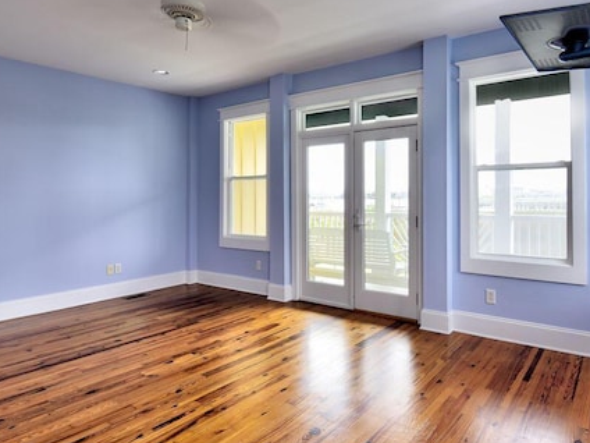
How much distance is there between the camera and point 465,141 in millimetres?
3542

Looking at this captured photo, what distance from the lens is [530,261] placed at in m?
3.23

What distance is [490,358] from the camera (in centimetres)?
299

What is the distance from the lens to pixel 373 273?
4366mm

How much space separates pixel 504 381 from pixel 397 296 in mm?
1610

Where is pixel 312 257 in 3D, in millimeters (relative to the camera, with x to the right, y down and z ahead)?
(234, 424, 4932)

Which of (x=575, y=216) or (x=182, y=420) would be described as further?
(x=575, y=216)

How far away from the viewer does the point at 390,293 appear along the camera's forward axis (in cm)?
423

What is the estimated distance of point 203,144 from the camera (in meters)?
6.17

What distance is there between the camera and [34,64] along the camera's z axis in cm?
481

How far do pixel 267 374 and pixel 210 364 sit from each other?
49cm

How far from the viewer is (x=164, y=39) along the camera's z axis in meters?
3.96

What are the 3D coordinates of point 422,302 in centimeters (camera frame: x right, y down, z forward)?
(123, 78, 382)

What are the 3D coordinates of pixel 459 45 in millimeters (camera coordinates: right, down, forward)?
(1515, -1610, 3562)

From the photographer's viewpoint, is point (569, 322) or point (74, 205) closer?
point (569, 322)

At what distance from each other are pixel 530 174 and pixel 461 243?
84 centimetres

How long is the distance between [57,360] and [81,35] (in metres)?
2.77

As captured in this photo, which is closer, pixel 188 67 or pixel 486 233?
pixel 486 233

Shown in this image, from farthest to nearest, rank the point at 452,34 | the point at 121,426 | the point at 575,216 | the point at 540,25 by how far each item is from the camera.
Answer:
the point at 452,34
the point at 575,216
the point at 121,426
the point at 540,25

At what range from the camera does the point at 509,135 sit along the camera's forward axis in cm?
336

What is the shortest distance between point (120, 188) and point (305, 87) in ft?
8.83

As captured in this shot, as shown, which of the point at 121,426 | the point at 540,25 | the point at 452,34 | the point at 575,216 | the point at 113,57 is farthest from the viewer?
the point at 113,57

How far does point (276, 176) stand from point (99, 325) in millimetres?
2416
